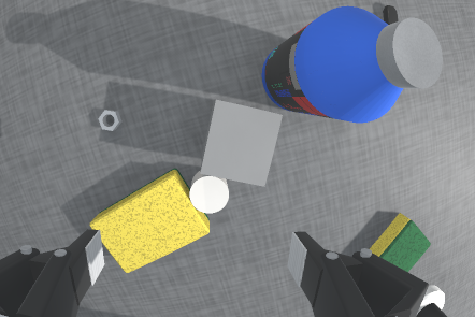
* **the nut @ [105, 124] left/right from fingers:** 3.6 inches left
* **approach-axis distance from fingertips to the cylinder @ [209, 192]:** 5.5 inches
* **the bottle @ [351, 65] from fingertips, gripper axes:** 2.9 inches right; 3.3 inches up; 0.5 inches forward
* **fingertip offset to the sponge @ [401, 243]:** 9.4 inches right; 3.3 inches down; 5.3 inches forward
